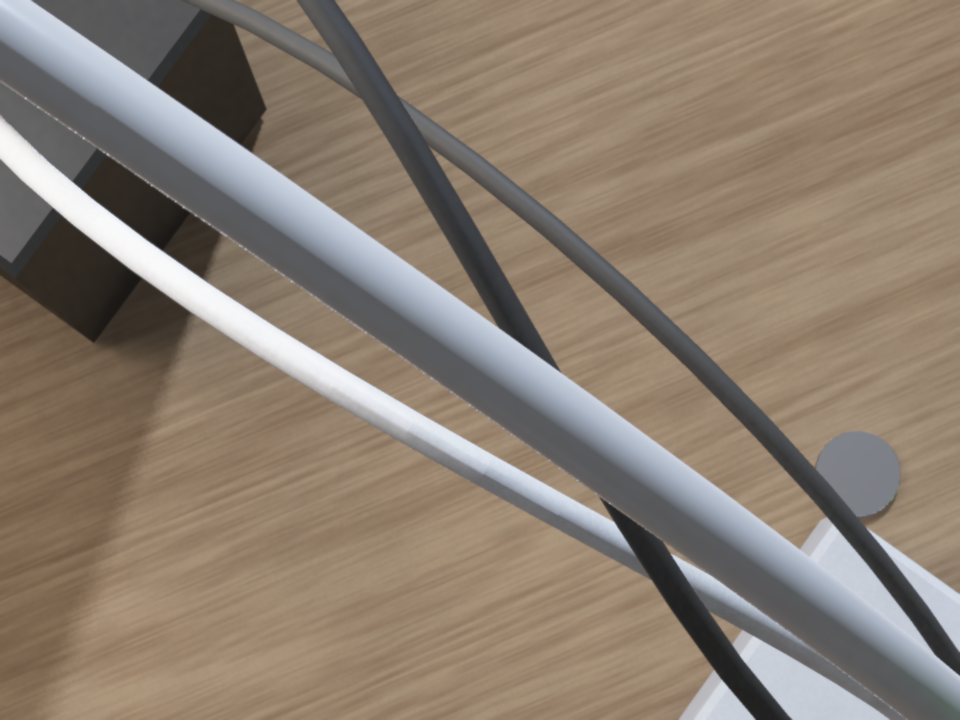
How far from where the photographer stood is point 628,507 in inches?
17.15

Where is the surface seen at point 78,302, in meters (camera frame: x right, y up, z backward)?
(-0.089, 0.013, -0.686)

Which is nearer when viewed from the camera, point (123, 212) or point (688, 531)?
point (688, 531)

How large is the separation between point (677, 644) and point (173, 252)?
15.1 centimetres

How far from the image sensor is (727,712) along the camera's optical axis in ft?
2.232

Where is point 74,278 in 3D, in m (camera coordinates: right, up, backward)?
(-0.087, 0.017, -0.665)

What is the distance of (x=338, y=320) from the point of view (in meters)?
0.738

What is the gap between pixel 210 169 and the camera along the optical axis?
15.72 inches

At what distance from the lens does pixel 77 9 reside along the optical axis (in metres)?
0.615

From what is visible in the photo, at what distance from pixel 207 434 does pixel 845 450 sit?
0.151 meters

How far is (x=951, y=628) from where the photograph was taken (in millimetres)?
682

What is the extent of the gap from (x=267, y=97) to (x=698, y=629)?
0.293 metres

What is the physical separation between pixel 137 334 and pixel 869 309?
174mm

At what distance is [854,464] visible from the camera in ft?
2.403

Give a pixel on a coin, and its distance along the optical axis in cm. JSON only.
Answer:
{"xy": [860, 470], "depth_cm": 73.2}

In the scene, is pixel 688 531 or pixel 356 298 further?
pixel 688 531

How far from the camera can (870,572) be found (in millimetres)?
683

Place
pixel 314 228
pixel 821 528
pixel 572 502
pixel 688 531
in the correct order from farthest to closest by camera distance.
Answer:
pixel 821 528
pixel 572 502
pixel 688 531
pixel 314 228
